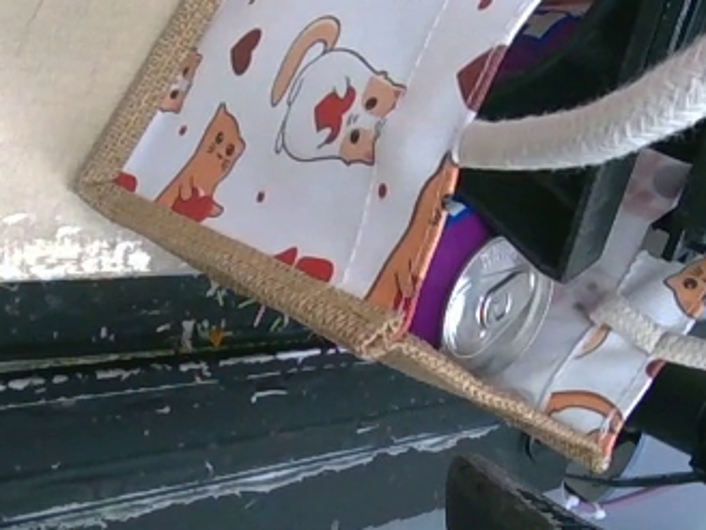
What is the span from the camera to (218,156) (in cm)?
26.0

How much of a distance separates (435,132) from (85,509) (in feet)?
0.739

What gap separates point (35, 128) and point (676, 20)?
0.638 feet

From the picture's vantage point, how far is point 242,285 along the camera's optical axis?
229 mm

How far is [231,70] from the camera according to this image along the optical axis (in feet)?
0.896

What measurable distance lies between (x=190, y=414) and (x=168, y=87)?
140mm

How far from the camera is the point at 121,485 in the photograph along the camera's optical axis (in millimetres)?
340

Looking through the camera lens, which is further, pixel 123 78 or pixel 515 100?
pixel 123 78

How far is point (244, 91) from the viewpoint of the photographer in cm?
26.3

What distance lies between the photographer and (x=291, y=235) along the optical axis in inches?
8.85

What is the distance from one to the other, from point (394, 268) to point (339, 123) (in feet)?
0.159

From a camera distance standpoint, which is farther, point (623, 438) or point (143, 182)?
point (623, 438)

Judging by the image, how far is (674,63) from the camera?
14.0 cm

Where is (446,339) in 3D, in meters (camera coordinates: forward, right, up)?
(0.269, 0.029, -0.024)

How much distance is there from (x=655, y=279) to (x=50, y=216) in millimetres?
211

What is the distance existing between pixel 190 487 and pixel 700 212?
0.237m

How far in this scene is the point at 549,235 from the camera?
0.256m

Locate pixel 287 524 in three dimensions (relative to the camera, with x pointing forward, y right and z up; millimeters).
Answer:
(412, -33, -130)

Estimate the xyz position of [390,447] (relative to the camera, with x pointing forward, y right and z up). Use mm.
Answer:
(449, 20, -98)

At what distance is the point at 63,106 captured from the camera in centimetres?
28.1

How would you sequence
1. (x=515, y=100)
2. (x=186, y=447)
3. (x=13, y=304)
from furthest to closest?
(x=186, y=447)
(x=13, y=304)
(x=515, y=100)

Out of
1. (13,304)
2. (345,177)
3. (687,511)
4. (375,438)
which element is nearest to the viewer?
(345,177)

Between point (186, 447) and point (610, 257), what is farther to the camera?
point (186, 447)
